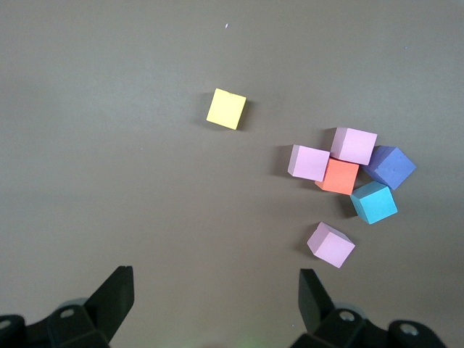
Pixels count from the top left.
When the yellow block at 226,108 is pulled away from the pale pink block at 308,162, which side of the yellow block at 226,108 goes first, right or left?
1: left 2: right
1
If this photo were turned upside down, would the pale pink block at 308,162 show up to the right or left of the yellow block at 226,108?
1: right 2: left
2
